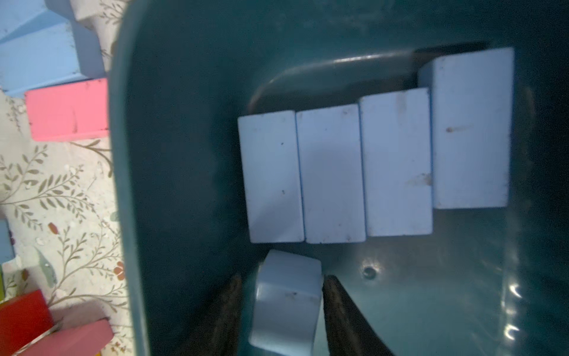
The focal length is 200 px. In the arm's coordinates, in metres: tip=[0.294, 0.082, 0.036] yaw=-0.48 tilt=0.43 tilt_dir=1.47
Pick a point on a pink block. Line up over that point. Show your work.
Pink block: pixel (68, 113)
Where the gripper would land: (283, 287)
Gap right in the image ≈ -0.131 m
Gap up in the image ≈ 0.083 m
Image right, in the arm's axes = (cos(yaw), sin(yaw)) = (cos(-0.48), sin(-0.48)) = (0.887, -0.462)
Image up, in the arm's axes = (-sin(yaw), cos(yaw)) = (0.462, 0.887)
Move = gap right × image right + gap up × image up = -0.131 × (0.887, -0.462) + 0.083 × (0.462, 0.887) = (-0.078, 0.134) m
Target = tip + move = (0.294, 0.082) + (-0.078, 0.134) = (0.216, 0.216) m
Length of the move = √((-0.078)² + 0.134²) = 0.155 m
Lined up already (within 0.02 m)? 0.155 ≥ 0.02, so no
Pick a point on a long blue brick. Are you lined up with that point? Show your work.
Long blue brick: pixel (54, 56)
Where the gripper would land: (283, 287)
Gap right in the image ≈ -0.136 m
Gap up in the image ≈ 0.113 m
Image right, in the arm's axes = (cos(yaw), sin(yaw)) = (cos(-0.48), sin(-0.48)) = (0.887, -0.462)
Image up, in the arm's axes = (-sin(yaw), cos(yaw)) = (0.462, 0.887)
Move = gap right × image right + gap up × image up = -0.136 × (0.887, -0.462) + 0.113 × (0.462, 0.887) = (-0.068, 0.163) m
Target = tip + move = (0.294, 0.082) + (-0.068, 0.163) = (0.226, 0.245) m
Length of the move = √((-0.068)² + 0.163²) = 0.177 m
Lined up (within 0.02 m)? 0.177 ≥ 0.02, so no
